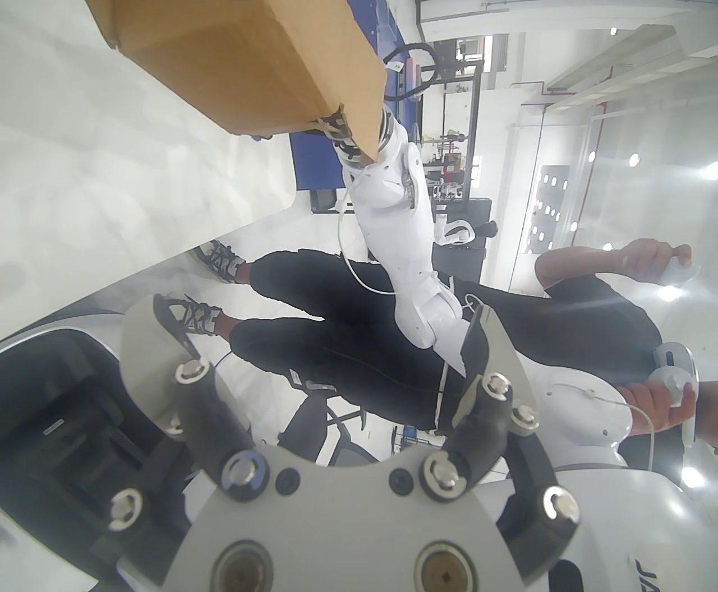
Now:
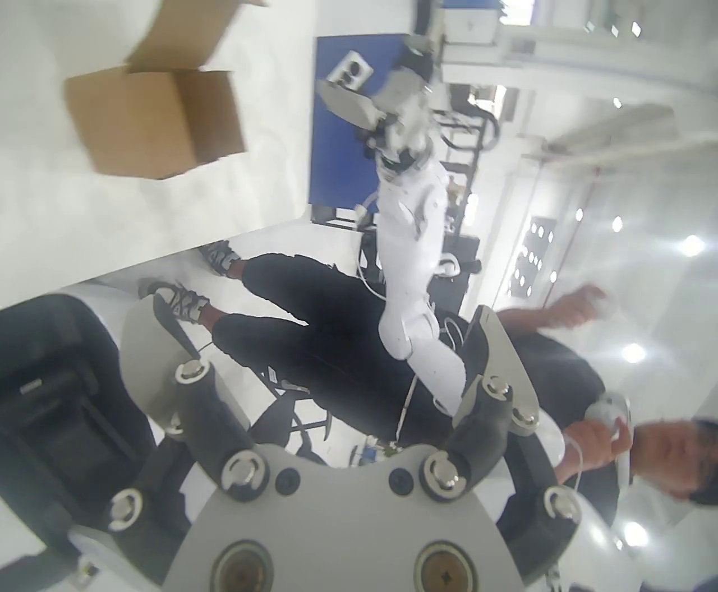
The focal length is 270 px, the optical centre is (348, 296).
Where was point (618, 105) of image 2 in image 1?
[614, 33]
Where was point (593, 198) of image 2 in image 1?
[603, 136]
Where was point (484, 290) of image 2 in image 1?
[502, 252]
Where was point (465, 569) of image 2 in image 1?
on the gripper
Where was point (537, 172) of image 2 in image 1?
[541, 119]
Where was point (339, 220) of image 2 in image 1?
[340, 205]
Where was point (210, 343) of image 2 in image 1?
[229, 353]
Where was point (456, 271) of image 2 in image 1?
[471, 237]
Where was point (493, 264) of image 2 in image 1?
[508, 223]
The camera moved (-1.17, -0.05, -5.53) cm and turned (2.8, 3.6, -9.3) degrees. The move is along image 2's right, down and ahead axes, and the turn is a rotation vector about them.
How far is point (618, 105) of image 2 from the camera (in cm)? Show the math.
Same point in image 1: (614, 33)
Lens distortion: too large to triangulate
Depth by eye ≈ 456.5 cm
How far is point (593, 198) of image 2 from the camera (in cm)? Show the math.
Same point in image 1: (603, 136)
Lens distortion: too large to triangulate
Depth by eye ≈ 569.7 cm
